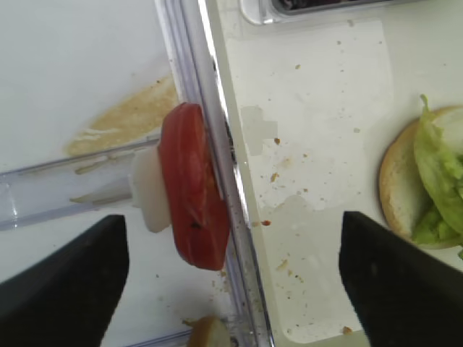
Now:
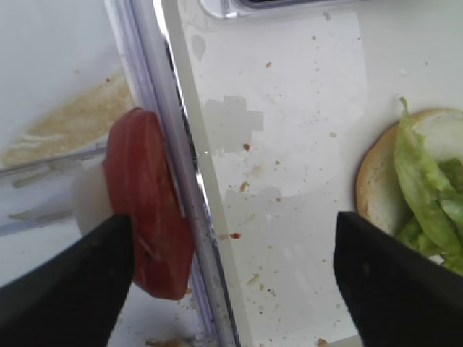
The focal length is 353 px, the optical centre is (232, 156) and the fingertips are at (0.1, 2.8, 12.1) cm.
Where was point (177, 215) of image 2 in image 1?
[217, 197]
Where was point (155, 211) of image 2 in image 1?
[203, 184]
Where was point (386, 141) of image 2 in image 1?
[408, 135]
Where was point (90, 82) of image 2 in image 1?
[143, 83]
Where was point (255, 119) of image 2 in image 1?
[284, 116]
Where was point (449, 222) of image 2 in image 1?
out of view
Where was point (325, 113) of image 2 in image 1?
[350, 111]
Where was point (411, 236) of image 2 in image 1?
[432, 224]
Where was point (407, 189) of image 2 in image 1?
[427, 178]
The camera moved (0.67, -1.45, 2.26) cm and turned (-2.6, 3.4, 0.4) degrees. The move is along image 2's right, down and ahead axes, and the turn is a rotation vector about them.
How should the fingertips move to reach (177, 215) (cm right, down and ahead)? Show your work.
Same point in image 1: (217, 197)
Lens distortion: small
Without the rotation = (217, 197) rotated by (2.6, -3.4, -0.4) degrees = (196, 181)
Parallax in y = 181 - 215 = -34 px
Pixels from centre = 181 - 156 = 25 px
Depth = (focal length * move down - pixels from centre * move ahead) / parallax = (353 * (-1.45) - 25 * 2.26) / (-34) = (-511.85 - 56.5) / (-34) = -568.35 / (-34) = 16.7 cm
Right of the camera = (x - centre x) * depth / focal length = (177 - 232) * 16.7 / 353 = -2.6 cm
Down from the camera = (y - centre y) * depth / focal length = (215 - 156) * 16.7 / 353 = 2.8 cm
Offset = (right, down, depth) - fingertips = (-2.6, 2.8, 16.7) - (0.1, 2.8, 12.1) = (-2.7, 0.0, 4.6) cm
Between the fingers? no
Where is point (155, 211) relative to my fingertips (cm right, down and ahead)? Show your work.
Same point in image 1: (203, 184)
Lens distortion: small
Without the rotation = (203, 184) rotated by (2.6, -3.4, -0.4) degrees = (182, 168)
Parallax in y = 168 - 211 = -43 px
Pixels from centre = 168 - 156 = 12 px
Depth = (focal length * move down - pixels from centre * move ahead) / parallax = (353 * (-1.45) - 12 * 2.26) / (-43) = (-511.85 - 27.12) / (-43) = -538.97 / (-43) = 12.5 cm
Right of the camera = (x - centre x) * depth / focal length = (155 - 232) * 12.5 / 353 = -2.7 cm
Down from the camera = (y - centre y) * depth / focal length = (211 - 156) * 12.5 / 353 = 1.9 cm
Offset = (right, down, depth) - fingertips = (-2.7, 1.9, 12.5) - (0.1, 2.8, 12.1) = (-2.8, -0.9, 0.4) cm
Between the fingers? maybe
